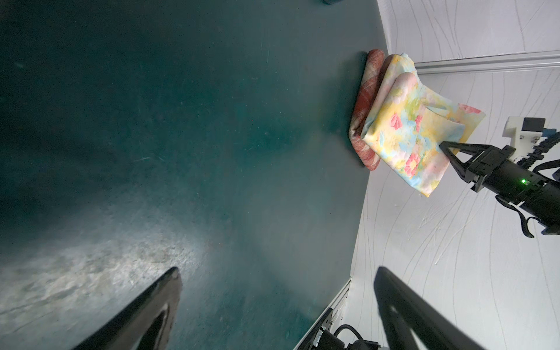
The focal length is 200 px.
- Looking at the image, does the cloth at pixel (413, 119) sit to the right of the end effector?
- Yes.
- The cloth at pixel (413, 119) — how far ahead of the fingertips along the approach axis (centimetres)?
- 34.5 cm.
